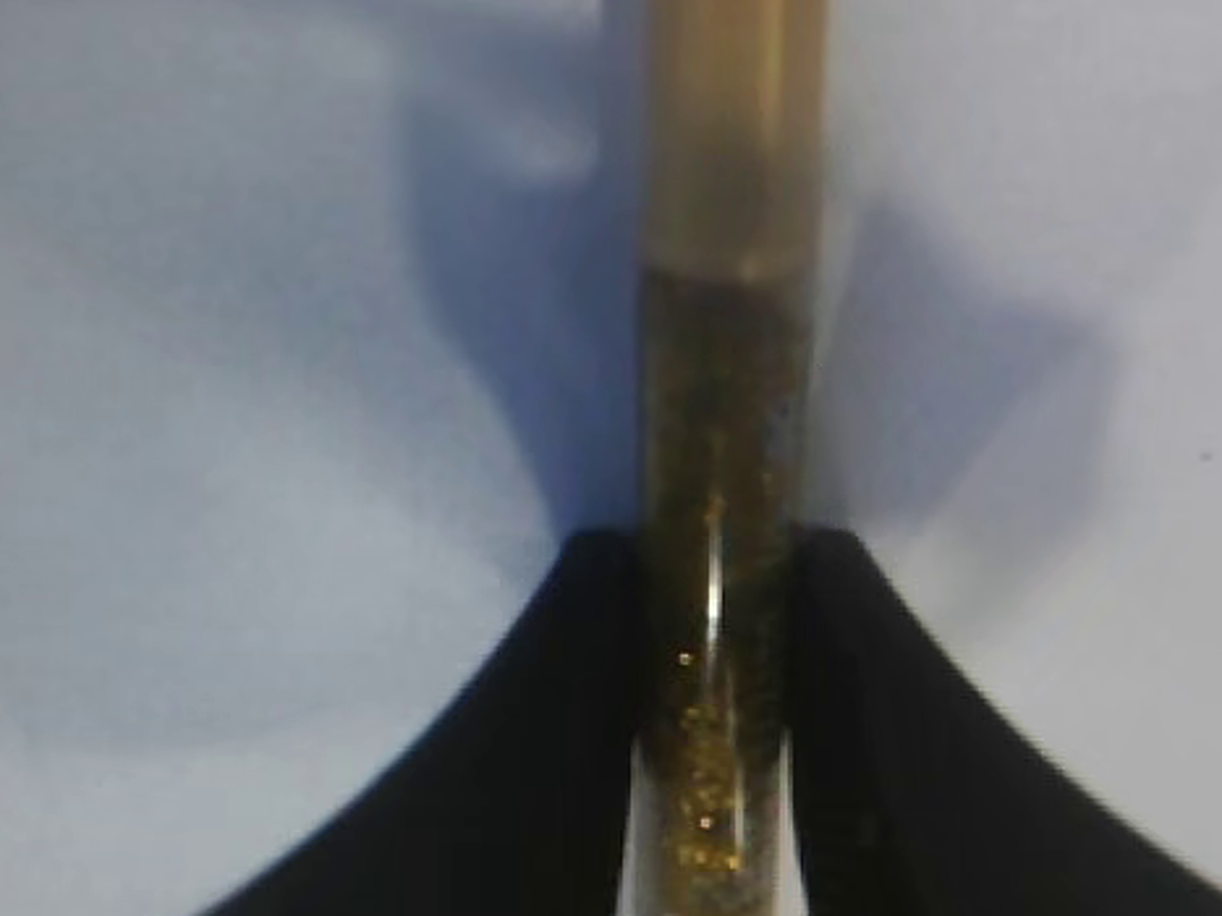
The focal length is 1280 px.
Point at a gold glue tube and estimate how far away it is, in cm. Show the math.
Position in the image: (733, 352)
Edges: (641, 376), (806, 380)
Span in the image = √((806 - 641)² + (380 - 376)²) = 165 px
True span ≈ 1.3 cm
Distance from the camera = focal length × true span / span in the image = 1280 × 1.3 / 165 = 10.1 cm
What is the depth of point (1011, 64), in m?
0.099
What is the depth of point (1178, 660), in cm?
12.5
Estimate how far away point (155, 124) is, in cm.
9.7
